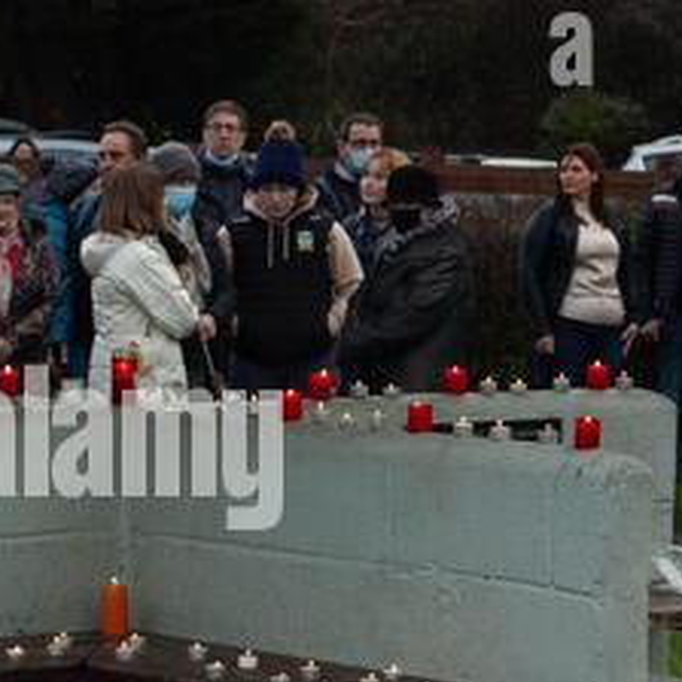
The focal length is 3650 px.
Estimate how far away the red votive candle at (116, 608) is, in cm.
985.2
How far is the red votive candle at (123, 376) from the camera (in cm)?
986.7
